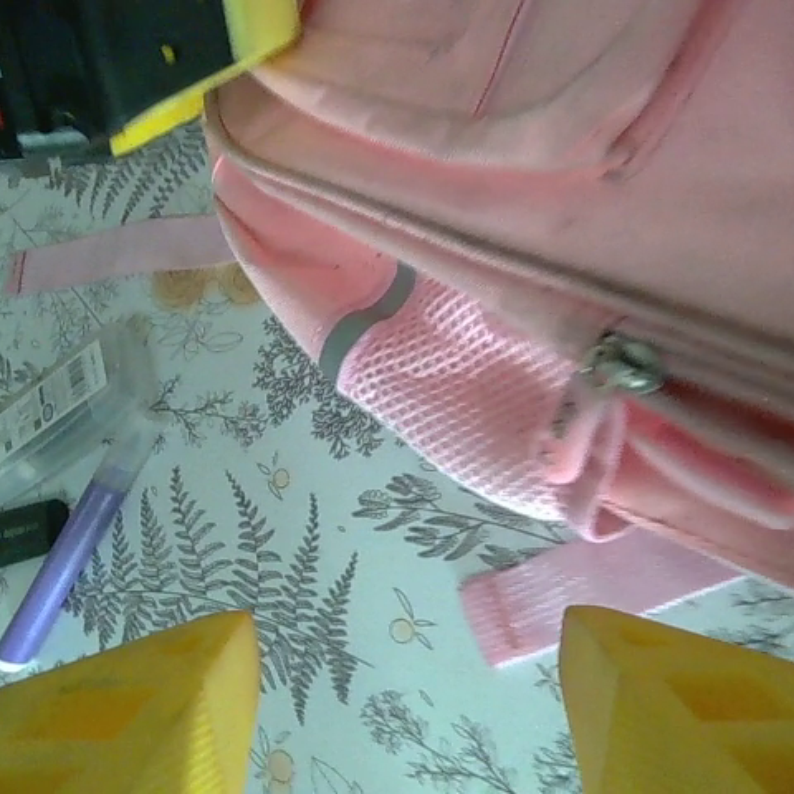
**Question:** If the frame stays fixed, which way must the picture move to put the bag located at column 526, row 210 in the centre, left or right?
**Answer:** left

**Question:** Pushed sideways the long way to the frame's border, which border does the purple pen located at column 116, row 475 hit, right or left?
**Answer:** right

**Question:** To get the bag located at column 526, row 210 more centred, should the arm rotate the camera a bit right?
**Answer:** yes

